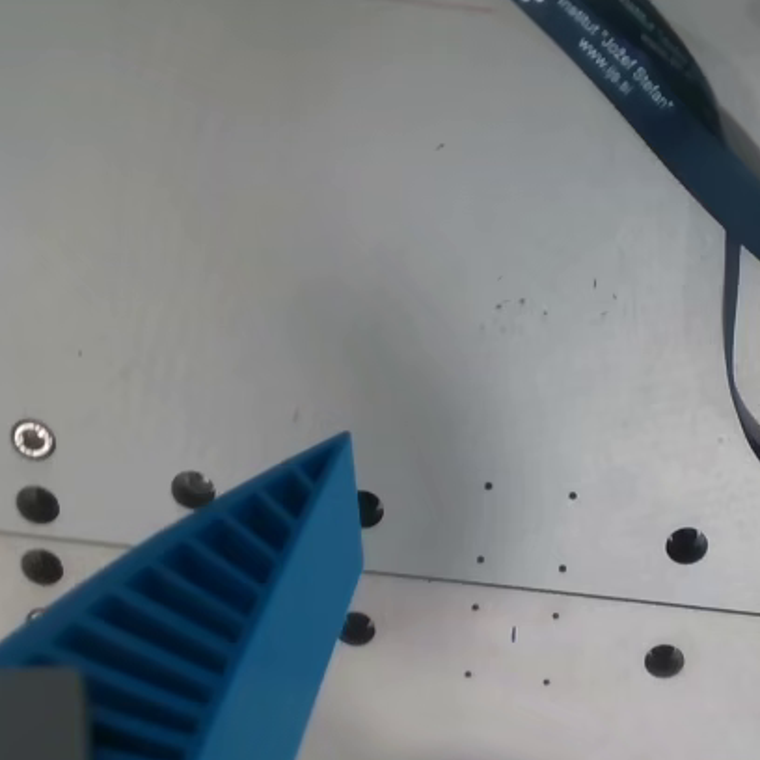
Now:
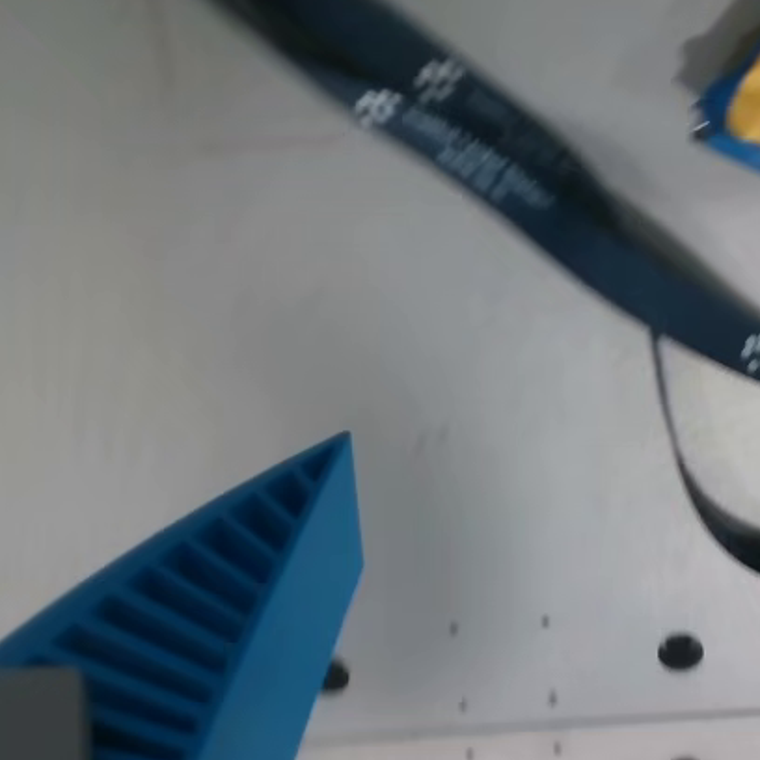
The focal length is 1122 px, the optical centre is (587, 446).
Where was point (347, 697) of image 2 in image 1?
[375, 533]
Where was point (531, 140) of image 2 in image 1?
[666, 46]
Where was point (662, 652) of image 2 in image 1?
[669, 545]
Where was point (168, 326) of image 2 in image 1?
[297, 154]
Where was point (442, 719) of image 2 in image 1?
[458, 570]
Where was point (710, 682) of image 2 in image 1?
[707, 579]
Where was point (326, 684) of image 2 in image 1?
[362, 518]
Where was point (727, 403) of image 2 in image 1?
out of view
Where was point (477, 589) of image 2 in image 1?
[519, 454]
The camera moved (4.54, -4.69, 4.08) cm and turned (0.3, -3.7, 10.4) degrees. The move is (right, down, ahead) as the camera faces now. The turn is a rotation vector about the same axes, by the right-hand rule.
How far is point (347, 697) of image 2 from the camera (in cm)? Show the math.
In image 1: (375, 533)
Lens distortion: small
Corrected for the turn = (375, 533) rotated by (-0.3, 3.7, -10.4) degrees = (468, 568)
Disparity in y = 568 - 697 = -129 px
Pixels from centre = 568 - 446 = 122 px
Depth = (focal length · move down - pixels from centre · move ahead) / disparity = (1122 · (-4.69) - 122 · 4.08) / (-129) = (-5262.18 - 497.76) / (-129) = -5759.94 / (-129) = 44.7 cm
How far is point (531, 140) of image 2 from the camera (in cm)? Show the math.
In image 1: (666, 46)
Lens distortion: small
Corrected for the turn = (666, 46) rotated by (-0.3, 3.7, -10.4) degrees = (665, 37)
Disparity in x = 665 - 531 = 134 px
Pixels from centre = 665 - 587 = 78 px
Depth = (focal length · move right - pixels from centre · move ahead) / disparity = (1122 · 4.54 - 78 · 4.08) / 134 = (5093.88 - 318.24) / 134 = 4775.64 / 134 = 35.6 cm
